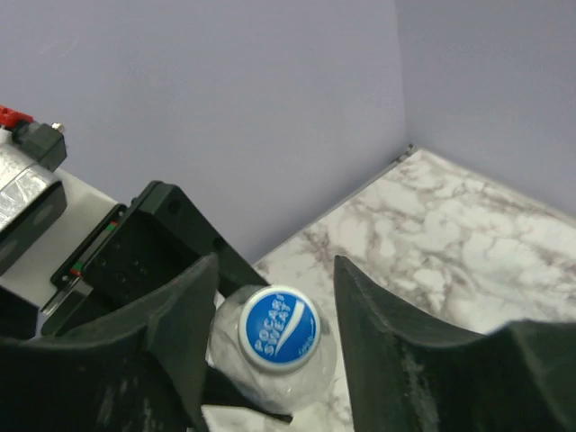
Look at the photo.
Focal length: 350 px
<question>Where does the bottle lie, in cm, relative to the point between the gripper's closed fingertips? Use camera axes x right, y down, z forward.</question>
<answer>-0.2, 3.3, -0.1</answer>
